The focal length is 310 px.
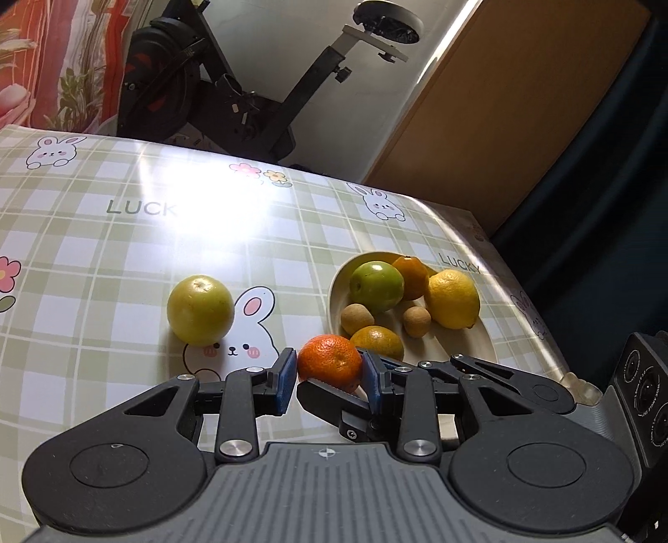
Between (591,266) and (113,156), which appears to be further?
(591,266)

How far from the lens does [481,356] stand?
0.955 feet

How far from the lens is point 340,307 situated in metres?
0.259

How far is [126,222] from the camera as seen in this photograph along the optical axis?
0.754ft

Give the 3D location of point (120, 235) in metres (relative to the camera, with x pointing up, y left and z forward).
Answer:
(0.040, 0.174, 0.219)

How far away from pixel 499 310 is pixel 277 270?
1.053ft

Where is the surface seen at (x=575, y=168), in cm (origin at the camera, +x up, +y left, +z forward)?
(23.1, -50.1, 45.0)

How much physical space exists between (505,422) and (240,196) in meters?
0.316

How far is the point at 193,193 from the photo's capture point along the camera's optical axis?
289 mm

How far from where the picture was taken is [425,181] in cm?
60.1

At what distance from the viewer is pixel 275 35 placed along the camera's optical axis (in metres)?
0.893

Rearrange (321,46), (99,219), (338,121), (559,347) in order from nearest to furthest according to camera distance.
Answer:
(99,219) → (559,347) → (321,46) → (338,121)

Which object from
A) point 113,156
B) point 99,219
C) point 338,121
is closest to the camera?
point 99,219

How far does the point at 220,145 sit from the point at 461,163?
80.4cm

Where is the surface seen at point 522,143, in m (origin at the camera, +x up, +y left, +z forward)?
(0.274, -0.385, 0.485)

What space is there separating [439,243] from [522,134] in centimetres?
31.8

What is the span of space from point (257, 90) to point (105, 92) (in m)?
0.604

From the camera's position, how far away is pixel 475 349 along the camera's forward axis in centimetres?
29.8

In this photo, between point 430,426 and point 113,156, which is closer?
point 430,426

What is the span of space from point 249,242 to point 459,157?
1.563 ft

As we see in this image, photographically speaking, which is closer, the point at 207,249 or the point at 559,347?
the point at 207,249

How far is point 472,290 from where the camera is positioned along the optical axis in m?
0.284

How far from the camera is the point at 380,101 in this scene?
1032 millimetres
